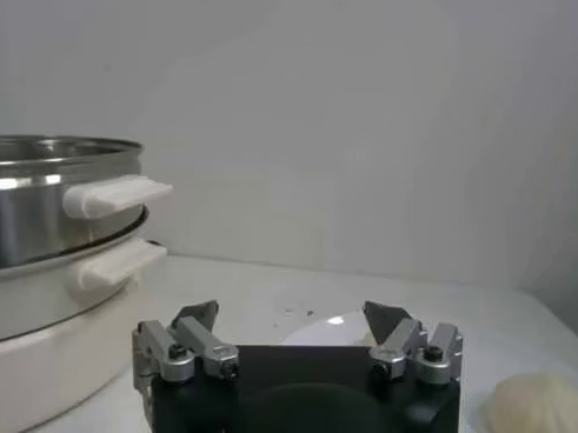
**How distant is point <187, 398> from point <265, 268>? Give it in cm. Roughly is fine.**
From point <265, 268> to point <187, 398> it is 53 centimeters.

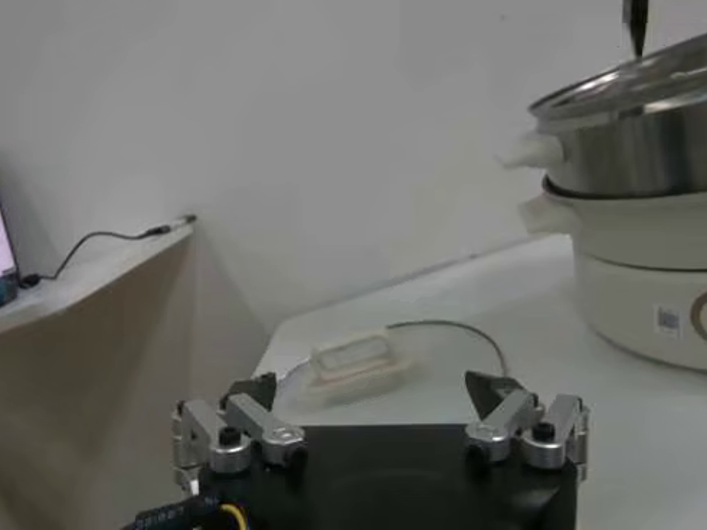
**How distant is point <360, 242> from point <281, 92>? Give it in cm. Roughly is fine.**
From point <281, 92> to point <360, 242> it is 26 centimeters.

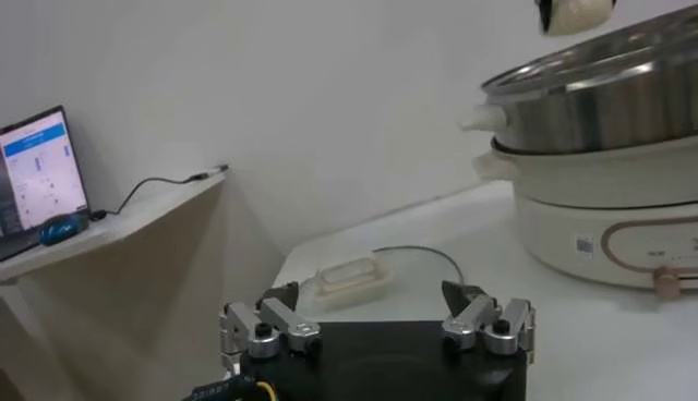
**How distant is point <155, 101> from point <175, 185>? Give it in cm. Roughly is fine.**
From point <175, 185> to point <155, 101> it is 18 centimeters.

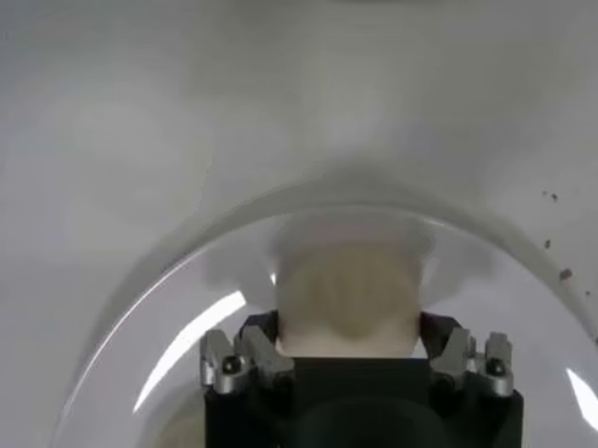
**How distant is point <267, 147> from point <109, 419>? Give it in cm. Roughly is fine.**
From point <109, 419> to point <267, 147> it is 18 centimeters.

